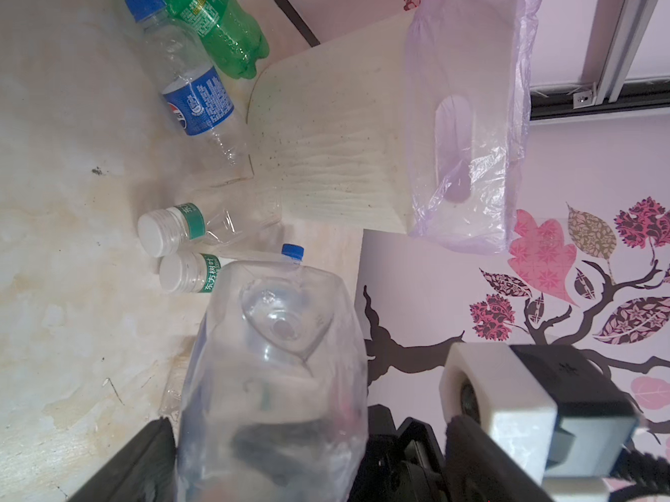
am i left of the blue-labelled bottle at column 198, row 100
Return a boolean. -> false
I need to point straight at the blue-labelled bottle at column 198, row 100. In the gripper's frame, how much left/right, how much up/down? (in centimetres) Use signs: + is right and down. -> (-9.8, -6.0)
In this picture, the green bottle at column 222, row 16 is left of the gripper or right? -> left
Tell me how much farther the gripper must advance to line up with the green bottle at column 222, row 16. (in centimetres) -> 32.3
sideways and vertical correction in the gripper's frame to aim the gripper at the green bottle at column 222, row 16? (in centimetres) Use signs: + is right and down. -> (-7.8, -12.8)
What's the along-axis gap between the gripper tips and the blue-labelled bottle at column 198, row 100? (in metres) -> 0.278
